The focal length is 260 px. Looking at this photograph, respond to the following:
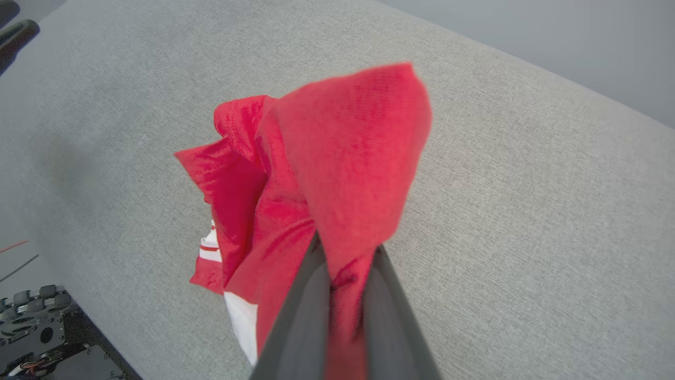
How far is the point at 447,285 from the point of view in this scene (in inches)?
8.12

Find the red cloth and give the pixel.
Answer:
(347, 174)

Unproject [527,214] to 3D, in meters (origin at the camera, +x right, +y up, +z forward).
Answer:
(0.167, -0.023, 0.224)

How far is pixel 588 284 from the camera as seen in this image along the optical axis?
20.1 centimetres

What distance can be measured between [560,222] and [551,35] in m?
0.38

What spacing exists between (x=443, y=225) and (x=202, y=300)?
0.712ft

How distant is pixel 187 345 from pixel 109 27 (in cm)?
44.1

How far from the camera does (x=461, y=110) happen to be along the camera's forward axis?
0.27 metres

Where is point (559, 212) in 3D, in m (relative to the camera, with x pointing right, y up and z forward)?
(0.197, -0.022, 0.224)

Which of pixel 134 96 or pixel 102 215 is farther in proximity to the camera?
pixel 134 96

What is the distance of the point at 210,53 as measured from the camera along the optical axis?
31.5 cm

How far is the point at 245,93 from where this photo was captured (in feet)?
0.94

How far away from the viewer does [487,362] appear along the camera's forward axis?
0.19m

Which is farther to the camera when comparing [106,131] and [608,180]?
[106,131]

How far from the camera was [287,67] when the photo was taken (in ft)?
0.98

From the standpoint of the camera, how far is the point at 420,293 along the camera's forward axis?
8.09 inches

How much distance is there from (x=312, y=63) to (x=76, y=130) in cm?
29.2

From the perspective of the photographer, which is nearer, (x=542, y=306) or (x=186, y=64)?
(x=542, y=306)
